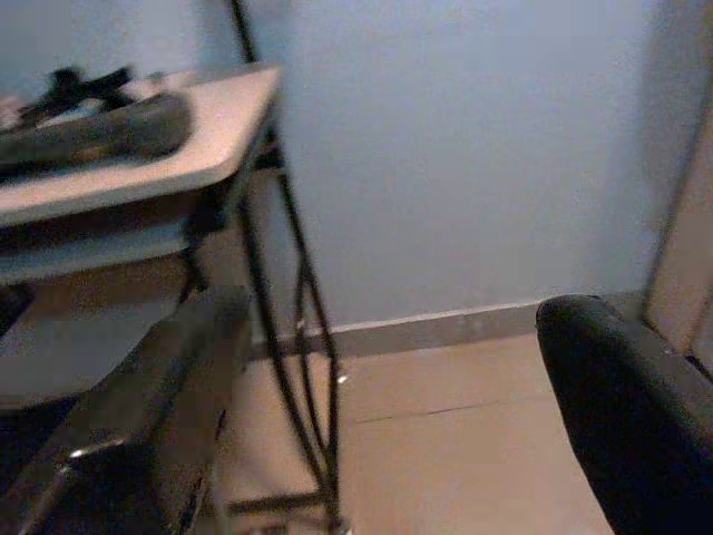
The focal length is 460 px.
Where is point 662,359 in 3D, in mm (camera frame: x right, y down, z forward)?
(46, 14, 69)

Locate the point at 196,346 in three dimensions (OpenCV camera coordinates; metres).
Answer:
(-0.026, 0.012, 0.073)

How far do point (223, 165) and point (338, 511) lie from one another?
0.660 m

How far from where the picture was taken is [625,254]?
971 millimetres

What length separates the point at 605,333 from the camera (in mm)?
78

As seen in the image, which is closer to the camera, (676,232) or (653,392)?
(653,392)

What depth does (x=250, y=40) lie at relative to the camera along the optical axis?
66.5 centimetres

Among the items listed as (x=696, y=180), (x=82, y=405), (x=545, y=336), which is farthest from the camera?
(x=696, y=180)

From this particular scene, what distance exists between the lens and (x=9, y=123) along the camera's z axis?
0.472 m

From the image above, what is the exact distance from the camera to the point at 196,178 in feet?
1.215

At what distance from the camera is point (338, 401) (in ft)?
3.248

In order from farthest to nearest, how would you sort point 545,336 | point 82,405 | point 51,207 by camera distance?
1. point 51,207
2. point 545,336
3. point 82,405

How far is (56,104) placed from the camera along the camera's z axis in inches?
19.72

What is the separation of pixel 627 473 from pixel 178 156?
1.327 ft

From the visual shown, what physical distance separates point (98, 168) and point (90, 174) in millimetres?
12

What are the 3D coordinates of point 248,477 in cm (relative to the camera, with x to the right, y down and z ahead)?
(-21.1, 39.3, 85.3)

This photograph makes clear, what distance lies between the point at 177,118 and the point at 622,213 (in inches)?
33.88

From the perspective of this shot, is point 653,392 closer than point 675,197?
Yes

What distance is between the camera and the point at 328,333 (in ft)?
3.175

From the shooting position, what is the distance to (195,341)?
73 mm

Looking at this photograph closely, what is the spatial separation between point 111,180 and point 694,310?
3.153 feet

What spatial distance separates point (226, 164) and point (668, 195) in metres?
0.890

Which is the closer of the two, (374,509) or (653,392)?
(653,392)
